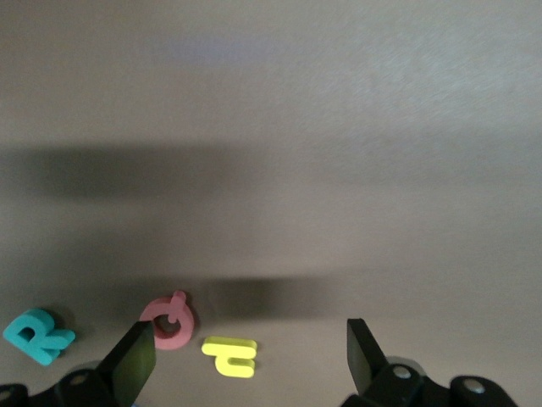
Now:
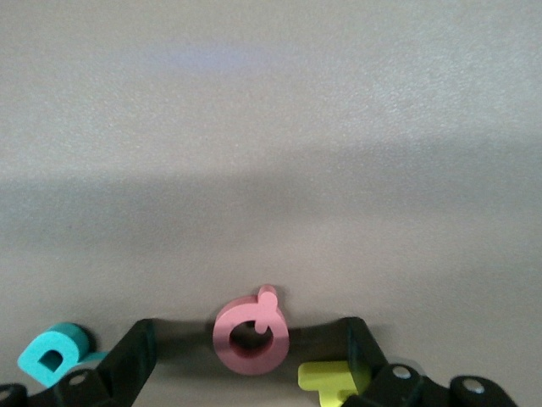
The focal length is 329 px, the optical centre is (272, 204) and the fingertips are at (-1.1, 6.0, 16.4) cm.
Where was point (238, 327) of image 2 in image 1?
[157, 318]
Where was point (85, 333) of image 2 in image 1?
[51, 316]
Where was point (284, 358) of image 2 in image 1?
[190, 338]
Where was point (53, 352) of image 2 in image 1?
[28, 328]
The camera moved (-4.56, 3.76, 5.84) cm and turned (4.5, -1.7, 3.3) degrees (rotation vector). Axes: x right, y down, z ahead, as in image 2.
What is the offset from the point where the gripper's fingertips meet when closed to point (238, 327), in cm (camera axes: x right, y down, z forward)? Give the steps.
Same point in image 1: (157, 318)
Lens distortion: small
Without the rotation = (157, 318) rotated by (-4.5, 1.7, -3.3) degrees = (172, 353)
Disparity in x = 172 − 238 = -66 px
Pixels from centre = 172 − 272 = -100 px
Depth = (focal length × move right − pixels from centre × move ahead) / disparity = (329 × (-4.56) − (-100) × 5.84) / (-66) = (-1500.24 − (-584)) / (-66) = -916.24 / (-66) = 13.9 cm
Right of the camera = (x − centre x) × depth / focal length = (238 − 272) × 13.9 / 329 = -1.4 cm
Down from the camera = (y − centre y) × depth / focal length = (327 − 204) × 13.9 / 329 = 5.2 cm
From the fingertips = (right, down, depth) − fingertips = (-1.4, 5.2, 13.9) − (-1.1, 6.0, 16.4) = (-0.3, -0.8, -2.5) cm
Is that point where the fingertips would close? maybe
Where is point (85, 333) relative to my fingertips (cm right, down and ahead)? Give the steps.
Same point in image 1: (51, 316)
Lens distortion: small
Without the rotation = (51, 316) rotated by (-4.5, 1.7, -3.3) degrees = (66, 356)
Disparity in y = 356 − 333 = 23 px
Pixels from centre = 356 − 204 = 152 px
Depth = (focal length × move down − pixels from centre × move ahead) / disparity = (329 × 3.76 − 152 × 5.84) / 23 = (1237.04 − 887.68) / 23 = 349.36 / 23 = 15.2 cm
Right of the camera = (x − centre x) × depth / focal length = (85 − 272) × 15.2 / 329 = -8.6 cm
Down from the camera = (y − centre y) × depth / focal length = (333 − 204) × 15.2 / 329 = 6.0 cm
From the fingertips = (right, down, depth) − fingertips = (-8.6, 6.0, 15.2) − (-1.1, 6.0, 16.4) = (-7.5, 0.0, -1.2) cm
Is that point where the fingertips would close? no
